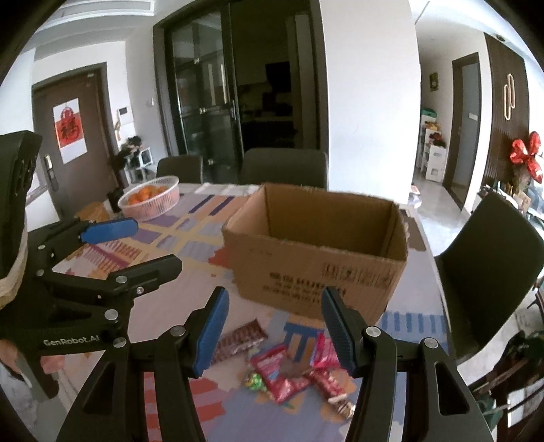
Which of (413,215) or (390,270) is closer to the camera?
(390,270)

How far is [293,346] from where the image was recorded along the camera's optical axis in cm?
27.4

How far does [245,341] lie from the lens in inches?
10.75

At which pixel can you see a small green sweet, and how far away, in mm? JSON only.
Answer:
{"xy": [255, 378], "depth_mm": 216}

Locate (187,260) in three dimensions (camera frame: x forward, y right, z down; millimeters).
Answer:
(447, -199, 60)

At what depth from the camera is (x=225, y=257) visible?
44.9cm

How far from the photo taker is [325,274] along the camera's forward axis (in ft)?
0.778

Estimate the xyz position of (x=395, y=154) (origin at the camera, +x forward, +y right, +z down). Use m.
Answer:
(1.129, 0.781, -0.517)

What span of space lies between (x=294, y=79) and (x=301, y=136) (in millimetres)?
487

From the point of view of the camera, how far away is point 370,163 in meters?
1.234

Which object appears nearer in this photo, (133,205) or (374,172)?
(133,205)

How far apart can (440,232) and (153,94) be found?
10.303ft

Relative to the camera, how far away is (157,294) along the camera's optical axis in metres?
0.365

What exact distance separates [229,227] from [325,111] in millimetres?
1224

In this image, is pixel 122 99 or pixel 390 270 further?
pixel 122 99

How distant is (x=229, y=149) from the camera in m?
1.715

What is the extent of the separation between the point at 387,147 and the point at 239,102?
3.880 ft

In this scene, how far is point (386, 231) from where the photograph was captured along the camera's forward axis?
0.322m
